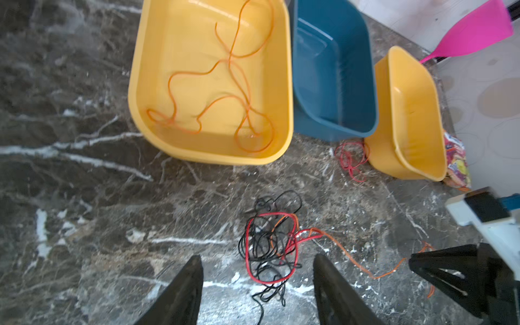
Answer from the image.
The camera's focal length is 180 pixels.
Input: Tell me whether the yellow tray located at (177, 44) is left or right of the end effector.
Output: I'm going with left.
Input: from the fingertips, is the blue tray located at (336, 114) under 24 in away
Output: yes
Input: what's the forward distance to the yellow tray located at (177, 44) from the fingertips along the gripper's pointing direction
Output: Still 8.7 in.
